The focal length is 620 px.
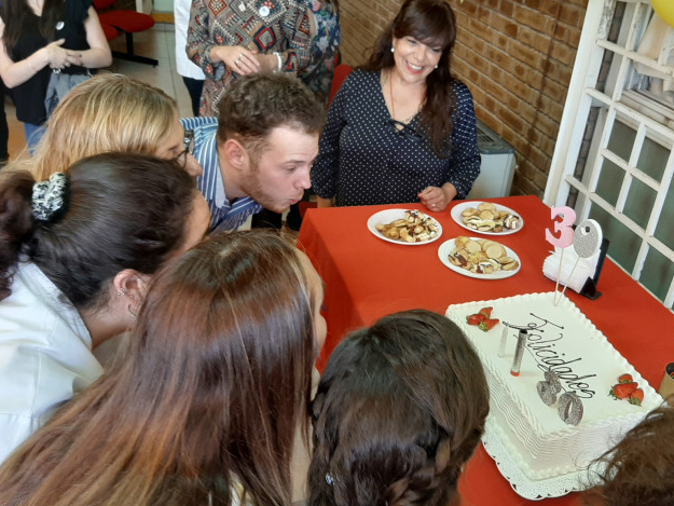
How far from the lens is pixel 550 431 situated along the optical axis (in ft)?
3.66

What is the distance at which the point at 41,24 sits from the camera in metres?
2.90

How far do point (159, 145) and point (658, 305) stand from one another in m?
1.42

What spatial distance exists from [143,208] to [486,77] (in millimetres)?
2400

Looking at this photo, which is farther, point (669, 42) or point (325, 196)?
point (325, 196)

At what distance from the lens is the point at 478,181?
9.19 feet

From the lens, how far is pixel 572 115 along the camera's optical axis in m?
2.34

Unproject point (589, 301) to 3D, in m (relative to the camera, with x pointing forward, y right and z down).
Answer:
(1.69, 0.71, 0.14)

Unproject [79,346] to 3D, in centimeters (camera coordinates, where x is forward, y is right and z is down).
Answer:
(115, -47, 17)

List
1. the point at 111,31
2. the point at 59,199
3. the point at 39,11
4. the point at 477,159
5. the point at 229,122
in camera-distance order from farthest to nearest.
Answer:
the point at 111,31 > the point at 39,11 > the point at 477,159 > the point at 229,122 > the point at 59,199

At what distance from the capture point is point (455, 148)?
230 centimetres

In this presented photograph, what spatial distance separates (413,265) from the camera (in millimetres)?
1829

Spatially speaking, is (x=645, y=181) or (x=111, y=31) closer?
(x=645, y=181)

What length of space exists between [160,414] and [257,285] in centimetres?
22

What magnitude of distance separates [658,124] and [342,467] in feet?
5.60

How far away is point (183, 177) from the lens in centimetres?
128

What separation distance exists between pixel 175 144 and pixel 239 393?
35.1 inches

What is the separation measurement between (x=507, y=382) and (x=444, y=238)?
32.3 inches

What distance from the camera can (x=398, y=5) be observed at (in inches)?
171

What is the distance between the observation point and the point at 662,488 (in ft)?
1.95

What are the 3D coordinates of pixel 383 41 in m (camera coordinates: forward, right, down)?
(2.26, 0.17, -0.78)

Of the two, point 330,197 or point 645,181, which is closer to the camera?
point 645,181

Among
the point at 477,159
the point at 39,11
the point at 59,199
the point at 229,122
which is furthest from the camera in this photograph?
the point at 39,11
